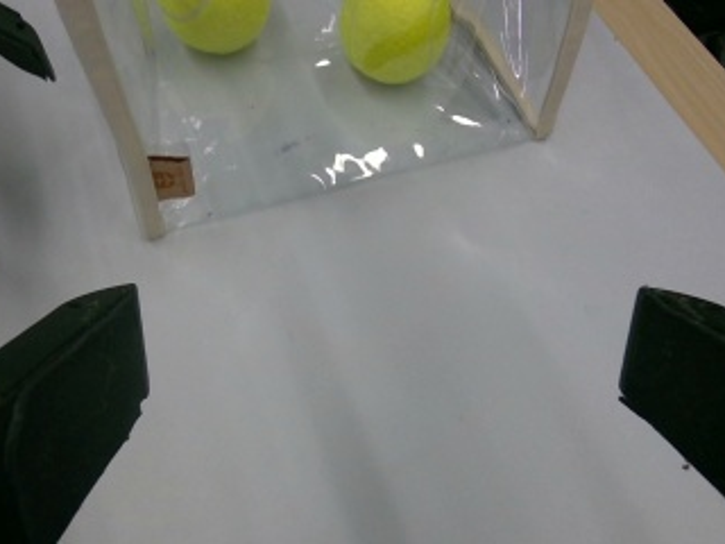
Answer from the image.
- Would you say the spot at <526, 325> lies more than 60 cm from where the camera is?
- no
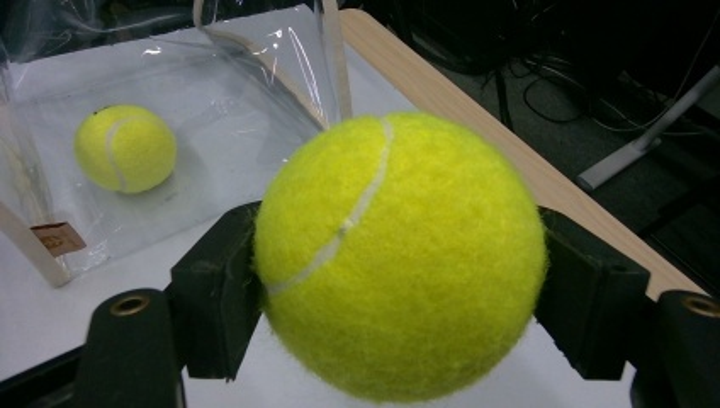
- Would you say the spot at <442, 169> lies more than 12 cm from where the camera is?
- no
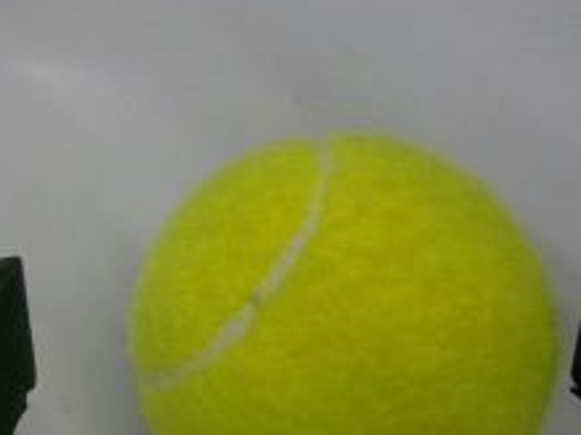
- Would you say the spot at <72, 311> lies more than 30 cm from where the camera is?
- no
